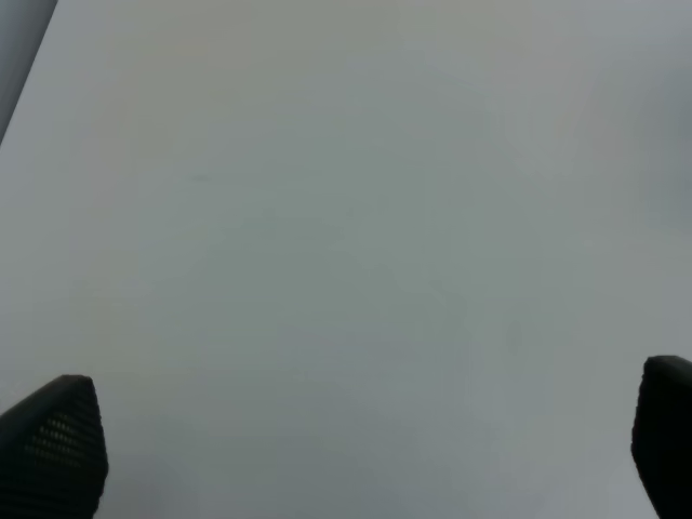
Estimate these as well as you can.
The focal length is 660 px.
the depth at the spot at pixel 92,458? [meters] 0.116 meters.
Okay, how far behind the spot at pixel 57,411 does the spot at pixel 38,377 sit? [meters] 0.247 meters.
Along the viewing direction, how far away is the spot at pixel 85,411? [meters] 0.114 meters.
the depth at the spot at pixel 77,462? [meters] 0.110 meters.
Compute the depth of the spot at pixel 82,430 in camera coordinates. [meters] 0.112 meters.
distance from camera to the spot at pixel 66,403? [meters] 0.106 meters.
